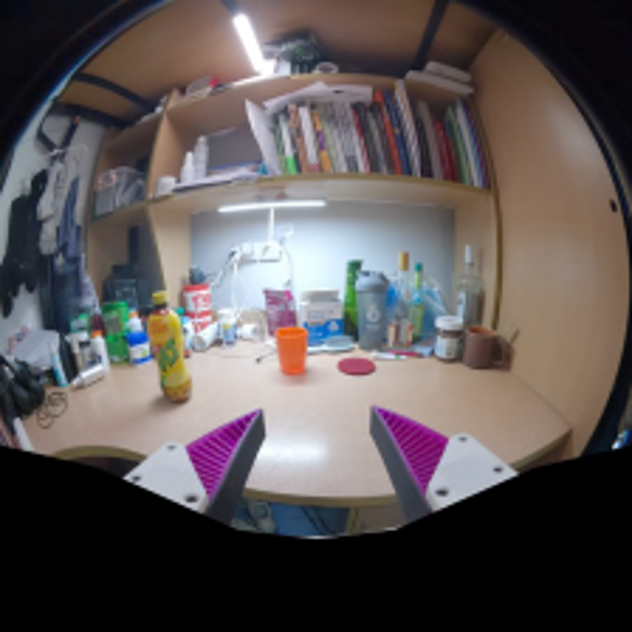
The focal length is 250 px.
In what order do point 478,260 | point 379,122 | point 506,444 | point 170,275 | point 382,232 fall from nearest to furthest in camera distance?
1. point 506,444
2. point 379,122
3. point 478,260
4. point 170,275
5. point 382,232

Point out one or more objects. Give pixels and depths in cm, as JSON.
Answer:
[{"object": "orange cup", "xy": [292, 348], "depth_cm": 53.8}, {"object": "yellow bottle", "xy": [170, 354], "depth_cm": 37.7}, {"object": "bookshelf", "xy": [325, 128], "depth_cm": 52.2}]

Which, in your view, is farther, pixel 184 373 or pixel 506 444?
pixel 184 373

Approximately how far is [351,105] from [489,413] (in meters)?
0.81

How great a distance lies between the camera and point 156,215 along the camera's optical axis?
0.60m

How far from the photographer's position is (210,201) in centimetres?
66.6

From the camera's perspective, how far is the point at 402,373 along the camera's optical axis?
0.55 meters

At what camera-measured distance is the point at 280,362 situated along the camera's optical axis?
0.56 metres

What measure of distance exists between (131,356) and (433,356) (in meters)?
0.83

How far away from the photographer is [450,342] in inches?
22.78

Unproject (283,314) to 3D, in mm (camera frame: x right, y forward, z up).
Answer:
(-107, 772, 0)

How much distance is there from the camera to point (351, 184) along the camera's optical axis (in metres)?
0.57

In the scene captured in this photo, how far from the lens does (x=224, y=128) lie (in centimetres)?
68.8

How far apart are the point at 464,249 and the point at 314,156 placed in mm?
585

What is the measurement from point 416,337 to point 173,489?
74.8 centimetres

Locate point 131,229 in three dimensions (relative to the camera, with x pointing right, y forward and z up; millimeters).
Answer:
(-864, 840, 393)

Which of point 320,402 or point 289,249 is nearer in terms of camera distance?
point 320,402

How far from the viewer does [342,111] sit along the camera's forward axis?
1.649 ft
